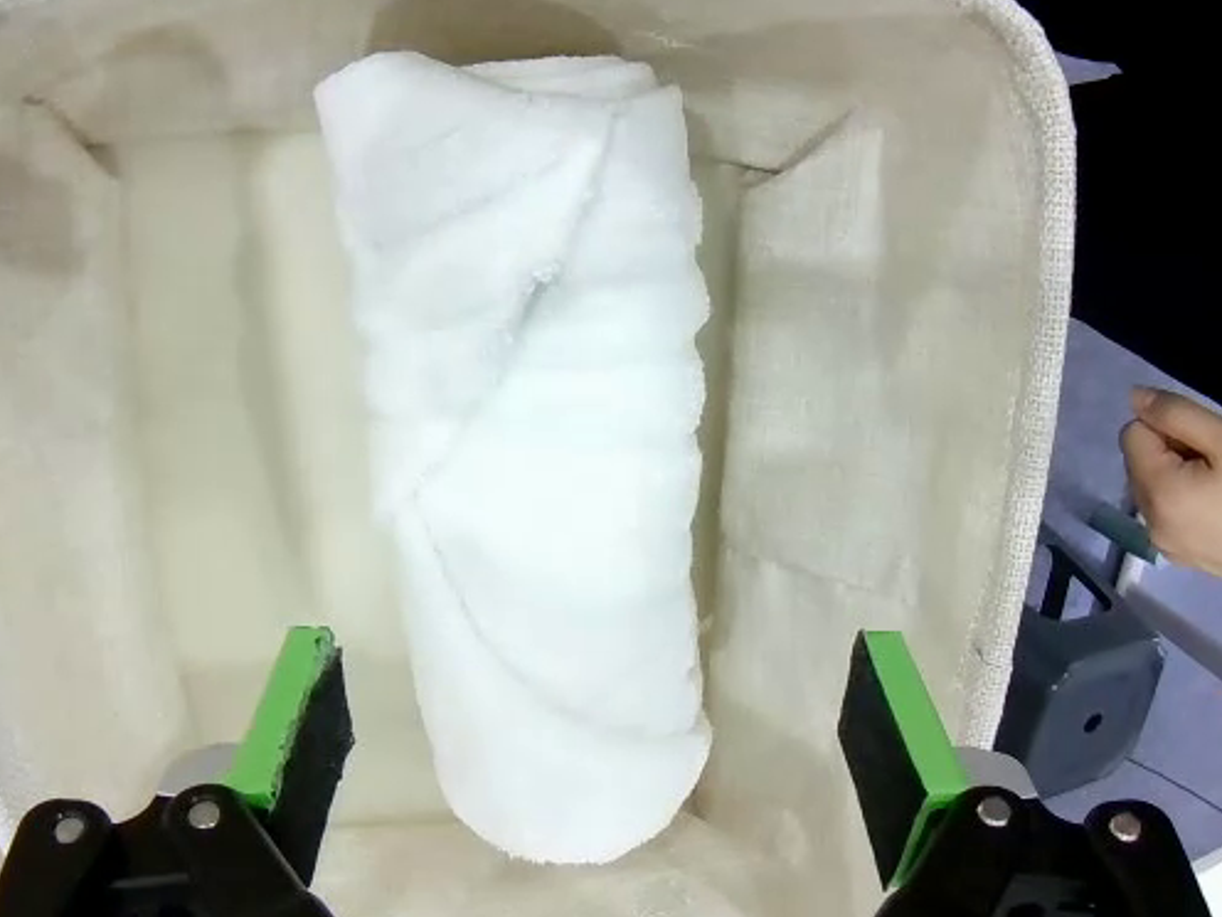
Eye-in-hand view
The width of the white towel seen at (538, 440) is 7.4 centimeters.
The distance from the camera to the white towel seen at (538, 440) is 18.8 centimeters.
